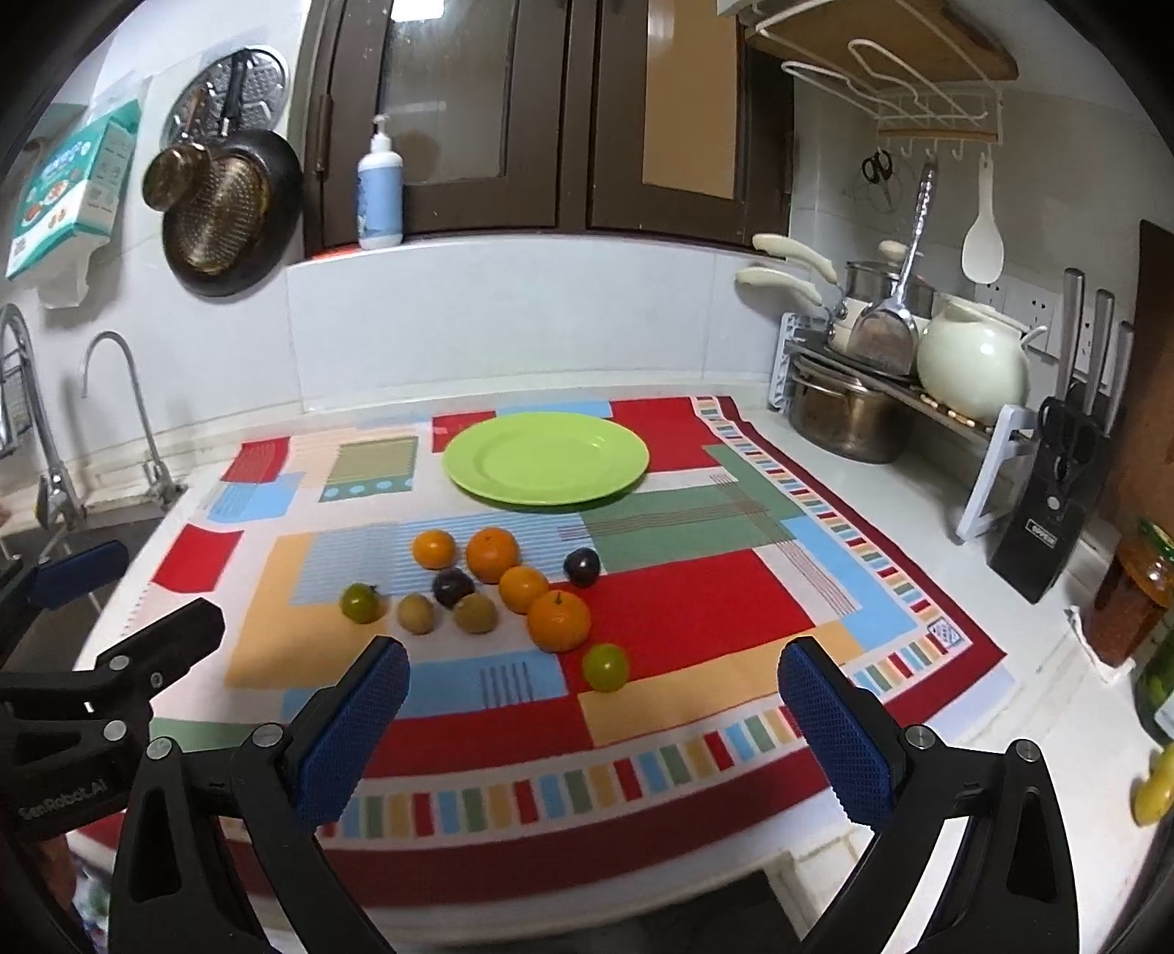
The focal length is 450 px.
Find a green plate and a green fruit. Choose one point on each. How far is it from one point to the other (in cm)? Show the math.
Green plate: at (540, 459), depth ≈ 50.3 cm
Green fruit: at (605, 664), depth ≈ 24.8 cm
Difference in the image plane ≈ 15.8 cm
Depth difference = 50.3 − 24.8 = 25.5 cm
Distance = √(difference in the image plane² + depth difference²) = √(15.8² + 25.5²) = 30.0 cm
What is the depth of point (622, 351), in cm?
61.8
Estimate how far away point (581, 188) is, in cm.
53.0
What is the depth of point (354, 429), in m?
0.538
